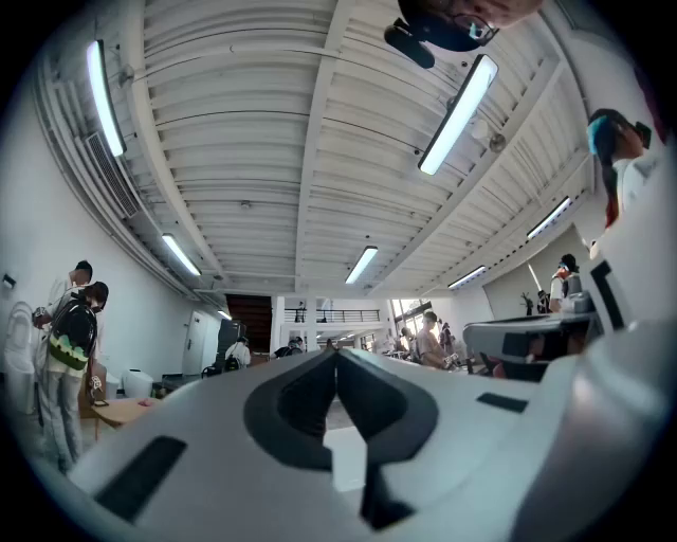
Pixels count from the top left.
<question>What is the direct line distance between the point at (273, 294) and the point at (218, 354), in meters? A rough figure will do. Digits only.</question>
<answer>1.88</answer>
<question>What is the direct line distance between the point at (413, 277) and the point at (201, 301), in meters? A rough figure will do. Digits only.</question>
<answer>5.96</answer>
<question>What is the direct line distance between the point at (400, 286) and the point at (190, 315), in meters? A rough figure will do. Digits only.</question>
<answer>6.09</answer>
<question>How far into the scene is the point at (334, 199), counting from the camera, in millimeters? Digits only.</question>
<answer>1827</answer>
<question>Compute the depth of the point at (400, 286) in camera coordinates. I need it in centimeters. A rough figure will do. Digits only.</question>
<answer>436</answer>
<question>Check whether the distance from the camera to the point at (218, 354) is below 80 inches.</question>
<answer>no</answer>
